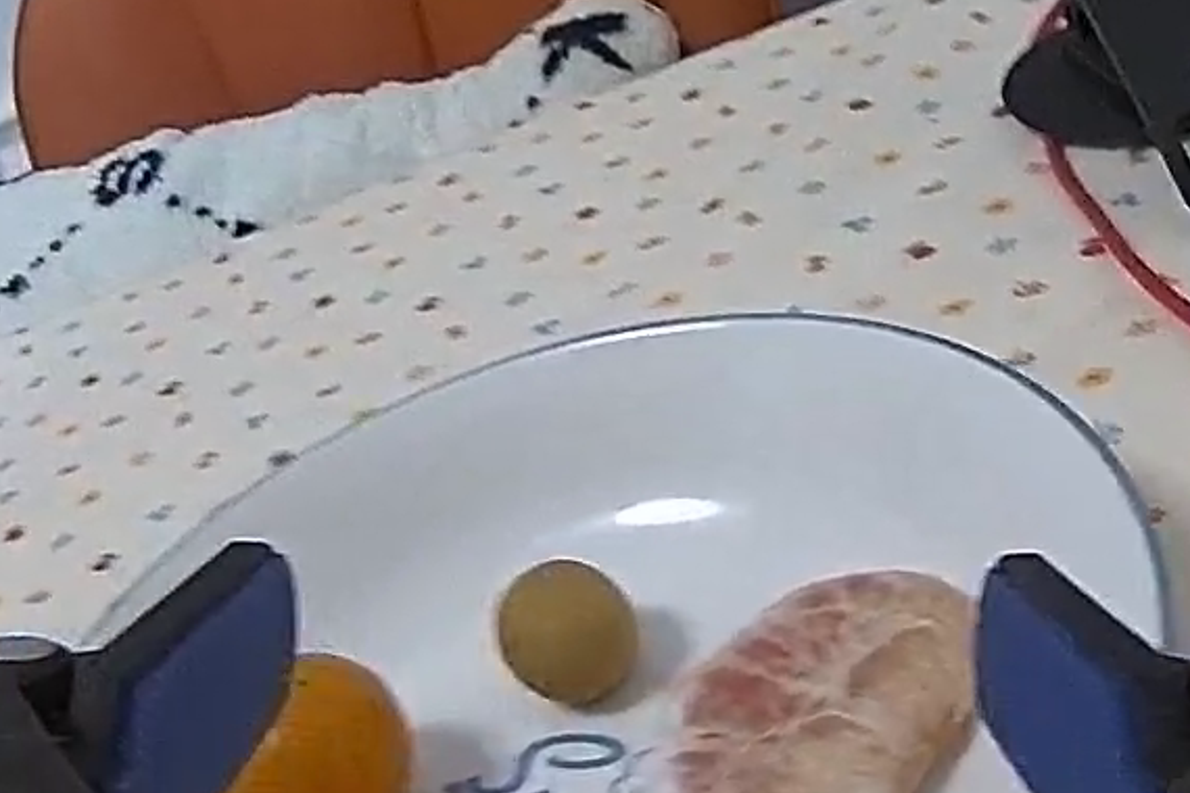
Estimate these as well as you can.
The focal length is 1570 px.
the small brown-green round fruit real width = 3 centimeters.
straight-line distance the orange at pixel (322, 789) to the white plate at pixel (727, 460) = 10 centimeters.
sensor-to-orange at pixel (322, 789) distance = 25 centimeters.
